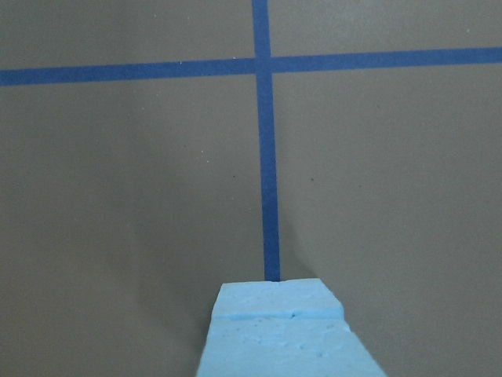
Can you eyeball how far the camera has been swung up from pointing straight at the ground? 0°
